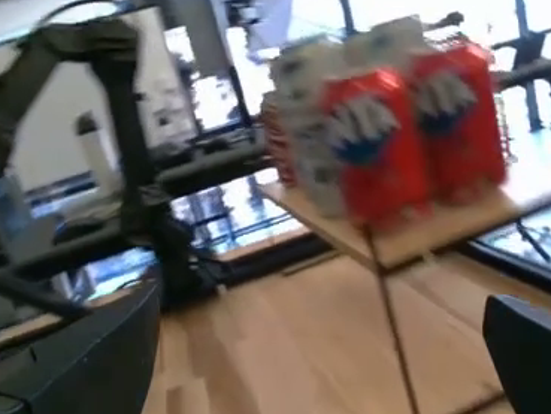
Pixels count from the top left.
<question>Estimate the distance between the camera and the spot at pixel (326,123).</question>
<answer>14.5 in</answer>
<question>Given the spot at pixel (444,289) and the spot at pixel (70,259), return the one closer to the camera.</question>
<answer>the spot at pixel (444,289)</answer>
<question>Is the spot at pixel (356,211) further back in the scene than the spot at pixel (226,172)? Answer yes or no.</question>
<answer>no</answer>
<question>Please compute the straight-line distance between the spot at pixel (356,211) and the spot at pixel (326,123).</question>
<answer>2.8 in</answer>
<question>How far away does the spot at pixel (282,299) sit from the point where this was shot?</question>
<answer>26.0 in</answer>
<question>What's the distance to the spot at pixel (545,23) from the camera position?</question>
<answer>161.8 in</answer>
<question>I'd like to know the distance between the spot at pixel (444,289) and the spot at pixel (70,259).</question>
<answer>30.4 in</answer>
